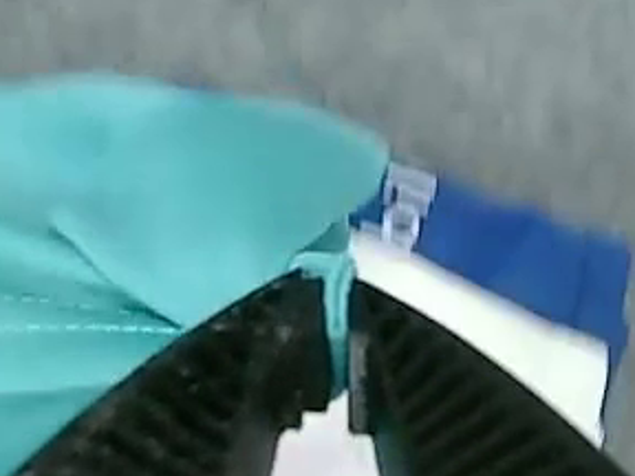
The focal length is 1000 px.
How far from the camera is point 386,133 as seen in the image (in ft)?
1.16

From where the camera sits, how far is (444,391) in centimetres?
11.3

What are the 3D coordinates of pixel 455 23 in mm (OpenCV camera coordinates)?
(51, -80, 364)

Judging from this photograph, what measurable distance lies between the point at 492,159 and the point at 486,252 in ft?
0.14

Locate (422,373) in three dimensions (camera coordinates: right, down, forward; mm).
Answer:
(12, 16, 117)

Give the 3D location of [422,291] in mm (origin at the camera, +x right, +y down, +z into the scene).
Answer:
(34, 17, 323)

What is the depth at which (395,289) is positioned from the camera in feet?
1.05

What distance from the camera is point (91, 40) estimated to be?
12.66 inches

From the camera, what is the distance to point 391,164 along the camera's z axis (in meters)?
0.33

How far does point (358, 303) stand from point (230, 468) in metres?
0.04

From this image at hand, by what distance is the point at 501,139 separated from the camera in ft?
1.21

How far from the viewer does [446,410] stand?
0.358ft

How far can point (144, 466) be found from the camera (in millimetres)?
101

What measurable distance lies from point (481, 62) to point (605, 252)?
0.08m

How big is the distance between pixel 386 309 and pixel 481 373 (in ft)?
0.06

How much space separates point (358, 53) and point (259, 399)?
0.25 metres

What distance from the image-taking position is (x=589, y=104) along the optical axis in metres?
0.38
